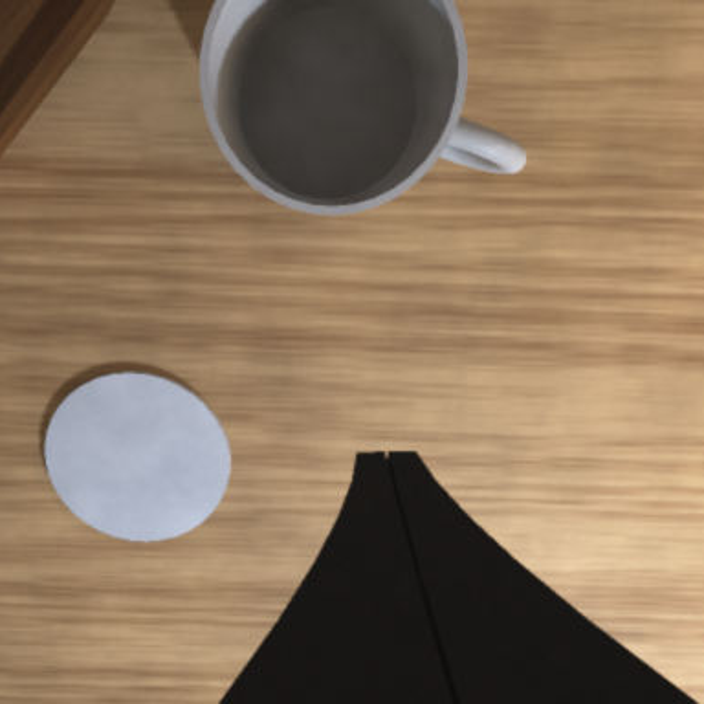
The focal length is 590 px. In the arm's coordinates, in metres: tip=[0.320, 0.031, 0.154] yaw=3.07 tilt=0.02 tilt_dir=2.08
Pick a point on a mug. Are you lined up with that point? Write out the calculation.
Mug: at (341, 98)
Where the gripper would land: (341, 296)
Gap right in the image ≈ 0.001 m
Gap up in the image ≈ 0.092 m
Image right, in the arm's axes = (cos(yaw), sin(yaw)) = (cos(3.07), sin(3.07)) = (-0.997, 0.072)
Image up, in the arm's axes = (-sin(yaw), cos(yaw)) = (-0.072, -0.997)
Move = gap right × image right + gap up × image up = 0.001 × (-0.997, 0.072) + 0.092 × (-0.072, -0.997) = (-0.008, -0.092) m
Goal = tip + move = (0.320, 0.031) + (-0.008, -0.092) = (0.312, -0.061) m
Length of the move = √((-0.008)² + (-0.092)²) = 0.092 m
Lined up (within 0.02 m)? 0.092 ≥ 0.02, so no
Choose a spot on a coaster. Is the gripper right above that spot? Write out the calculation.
Coaster: at (138, 455)
Where the gripper would land: (341, 296)
Gap right in the image ≈ -0.110 m
Gap up in the image ≈ -0.084 m
Image right, in the arm's axes = (cos(yaw), sin(yaw)) = (cos(3.07), sin(3.07)) = (-0.997, 0.072)
Image up, in the arm's axes = (-sin(yaw), cos(yaw)) = (-0.072, -0.997)
Move = gap right × image right + gap up × image up = -0.110 × (-0.997, 0.072) + (-0.084) × (-0.072, -0.997) = (0.116, 0.076) m
Goal = tip + move = (0.320, 0.031) + (0.116, 0.076) = (0.436, 0.107) m
Length of the move = √(0.116² + 0.076²) = 0.139 m
Lined up (within 0.02 m)? 0.139 ≥ 0.02, so no
